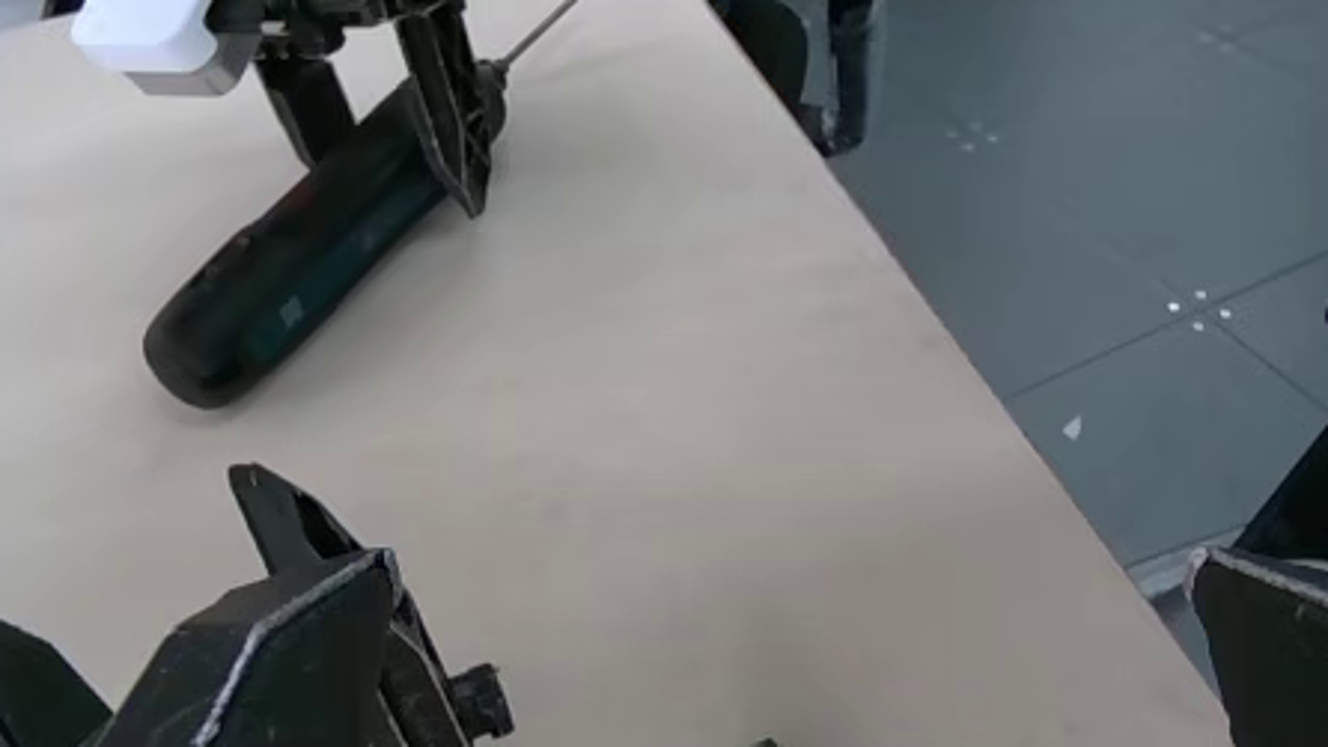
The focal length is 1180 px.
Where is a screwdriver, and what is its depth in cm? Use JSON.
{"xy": [266, 293], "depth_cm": 37.5}
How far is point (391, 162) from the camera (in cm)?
41.4
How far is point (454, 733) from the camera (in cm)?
20.3
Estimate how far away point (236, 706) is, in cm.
6.9
